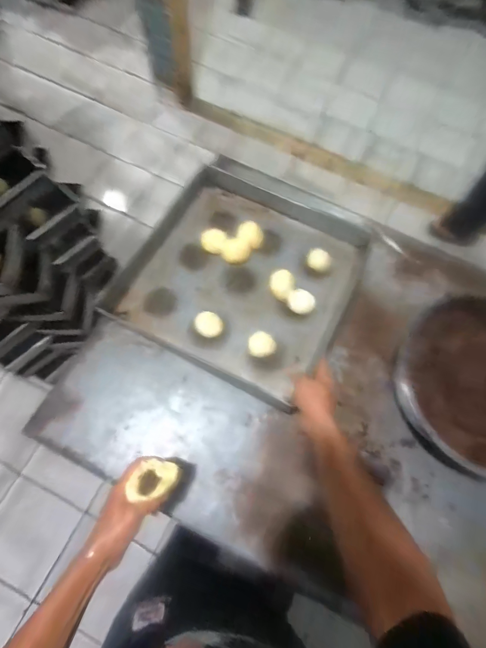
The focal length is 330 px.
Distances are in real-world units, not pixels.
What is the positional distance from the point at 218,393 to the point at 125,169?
166.5cm

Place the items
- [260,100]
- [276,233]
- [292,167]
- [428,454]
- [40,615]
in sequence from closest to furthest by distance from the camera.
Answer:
[40,615] < [428,454] < [276,233] < [292,167] < [260,100]

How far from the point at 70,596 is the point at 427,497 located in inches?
24.77

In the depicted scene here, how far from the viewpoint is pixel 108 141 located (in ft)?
6.354

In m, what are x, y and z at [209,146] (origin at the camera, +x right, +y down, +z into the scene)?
(-0.185, -0.974, 1.817)

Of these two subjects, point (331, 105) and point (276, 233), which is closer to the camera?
point (276, 233)

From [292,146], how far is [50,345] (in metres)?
1.742

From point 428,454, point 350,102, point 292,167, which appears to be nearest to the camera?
point 428,454

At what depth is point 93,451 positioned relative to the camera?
655 mm

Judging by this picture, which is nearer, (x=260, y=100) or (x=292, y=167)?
(x=292, y=167)

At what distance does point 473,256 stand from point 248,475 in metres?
1.770

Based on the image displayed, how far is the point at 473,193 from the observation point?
5.650 feet

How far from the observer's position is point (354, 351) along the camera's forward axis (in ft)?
2.522

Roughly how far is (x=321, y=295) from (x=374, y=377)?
21.5 centimetres

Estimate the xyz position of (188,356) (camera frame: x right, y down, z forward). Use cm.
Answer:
(-11.6, 6.9, 70.4)

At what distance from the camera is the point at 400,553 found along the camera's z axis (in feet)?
1.239

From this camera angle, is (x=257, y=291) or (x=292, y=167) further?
(x=292, y=167)

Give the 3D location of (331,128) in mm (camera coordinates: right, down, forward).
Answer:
(566, -1251, 2118)

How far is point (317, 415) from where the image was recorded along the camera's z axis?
0.524m

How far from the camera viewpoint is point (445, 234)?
70.58 inches

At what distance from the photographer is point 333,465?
47.2cm

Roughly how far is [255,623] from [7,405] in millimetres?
1316

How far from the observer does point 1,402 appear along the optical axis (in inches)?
55.15
